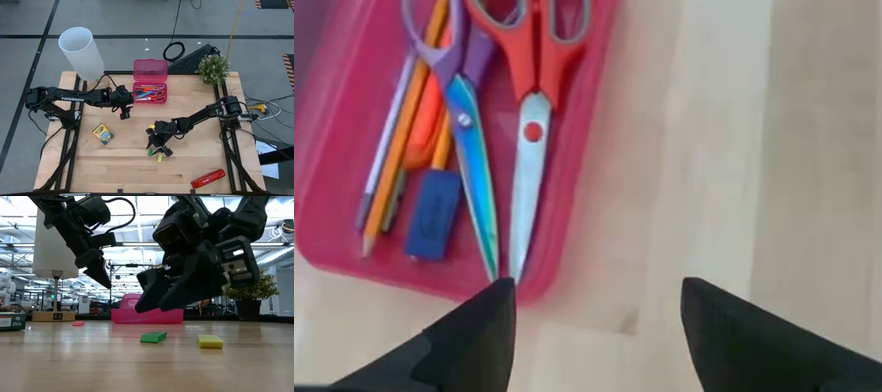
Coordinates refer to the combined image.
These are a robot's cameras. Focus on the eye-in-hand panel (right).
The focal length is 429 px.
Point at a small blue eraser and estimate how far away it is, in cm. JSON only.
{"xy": [430, 214], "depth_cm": 22.8}
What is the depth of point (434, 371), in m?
0.062
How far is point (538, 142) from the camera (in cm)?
22.6
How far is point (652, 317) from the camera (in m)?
0.196
